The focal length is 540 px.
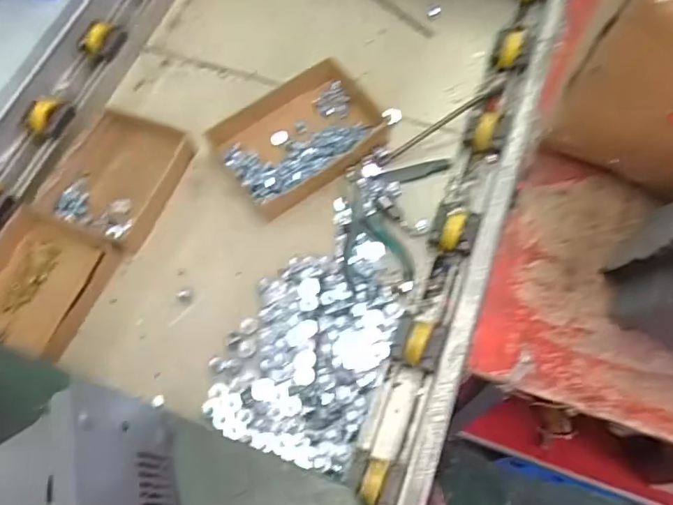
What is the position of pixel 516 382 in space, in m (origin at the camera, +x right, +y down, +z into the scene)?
(0.177, 0.128, 0.533)

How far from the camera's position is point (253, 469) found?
1.640 feet

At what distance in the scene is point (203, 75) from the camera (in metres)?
0.80

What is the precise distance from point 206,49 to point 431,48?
0.34 metres

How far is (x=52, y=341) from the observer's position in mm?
635

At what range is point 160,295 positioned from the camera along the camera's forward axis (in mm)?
664

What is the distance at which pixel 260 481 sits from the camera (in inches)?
19.51

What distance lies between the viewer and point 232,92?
2.561 ft

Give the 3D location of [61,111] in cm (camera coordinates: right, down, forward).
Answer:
(-36.0, -18.4, 71.0)

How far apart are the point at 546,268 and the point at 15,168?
2.167 feet

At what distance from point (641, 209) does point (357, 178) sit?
0.33 meters

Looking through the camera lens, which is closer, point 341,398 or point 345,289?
point 341,398

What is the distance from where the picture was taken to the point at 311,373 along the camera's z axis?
23.80 inches

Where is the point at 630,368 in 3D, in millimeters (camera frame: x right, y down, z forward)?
(291, 115, 536)

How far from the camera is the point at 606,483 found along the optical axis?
38.12 inches

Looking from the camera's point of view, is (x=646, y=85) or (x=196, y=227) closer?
(x=646, y=85)

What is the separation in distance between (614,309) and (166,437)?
461mm

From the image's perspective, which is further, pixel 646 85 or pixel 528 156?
pixel 528 156

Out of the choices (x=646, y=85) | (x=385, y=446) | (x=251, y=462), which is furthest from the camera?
(x=385, y=446)

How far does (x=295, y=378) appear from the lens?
1.987ft

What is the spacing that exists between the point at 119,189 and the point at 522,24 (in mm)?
619

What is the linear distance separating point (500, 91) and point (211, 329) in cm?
48.7

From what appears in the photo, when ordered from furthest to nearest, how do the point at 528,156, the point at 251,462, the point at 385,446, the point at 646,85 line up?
the point at 528,156, the point at 385,446, the point at 251,462, the point at 646,85
